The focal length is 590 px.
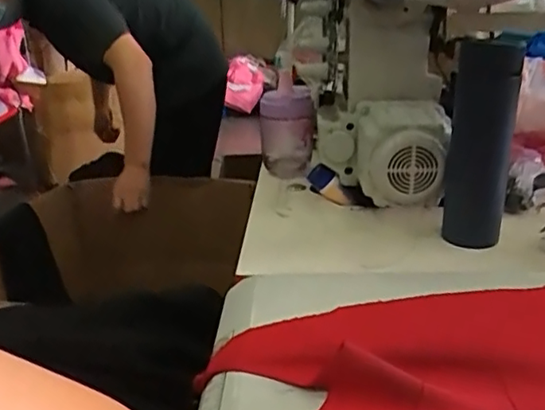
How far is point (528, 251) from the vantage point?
688 mm

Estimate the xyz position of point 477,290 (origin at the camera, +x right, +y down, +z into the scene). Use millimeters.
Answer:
(193, 80, 557)

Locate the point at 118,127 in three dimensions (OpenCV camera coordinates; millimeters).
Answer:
(-533, -268, 2068)

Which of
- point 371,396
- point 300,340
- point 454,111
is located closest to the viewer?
point 371,396

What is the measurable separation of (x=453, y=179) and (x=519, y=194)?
0.120m

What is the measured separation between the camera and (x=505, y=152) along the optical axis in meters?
0.765

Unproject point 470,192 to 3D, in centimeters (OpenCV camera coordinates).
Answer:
(28.8, -1.8, 86.5)

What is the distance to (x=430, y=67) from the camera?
80.8 cm

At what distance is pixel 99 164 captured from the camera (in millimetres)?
2492

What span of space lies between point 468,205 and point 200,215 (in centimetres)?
79.3

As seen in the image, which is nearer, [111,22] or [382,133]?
[382,133]

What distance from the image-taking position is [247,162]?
2120 mm

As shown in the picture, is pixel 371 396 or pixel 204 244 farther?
pixel 204 244

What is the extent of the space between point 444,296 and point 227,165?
1.700 metres

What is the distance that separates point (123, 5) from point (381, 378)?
1.273 m

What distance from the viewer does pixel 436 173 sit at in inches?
27.63

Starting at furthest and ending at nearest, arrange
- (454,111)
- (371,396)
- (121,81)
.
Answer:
(121,81) → (454,111) → (371,396)

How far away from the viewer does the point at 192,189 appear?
4.964 feet

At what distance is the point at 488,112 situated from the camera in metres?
0.730

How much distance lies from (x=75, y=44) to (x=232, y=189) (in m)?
0.587

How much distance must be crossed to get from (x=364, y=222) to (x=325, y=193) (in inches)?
3.65

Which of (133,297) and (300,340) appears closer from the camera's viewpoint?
(300,340)

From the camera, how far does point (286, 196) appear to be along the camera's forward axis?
845 millimetres
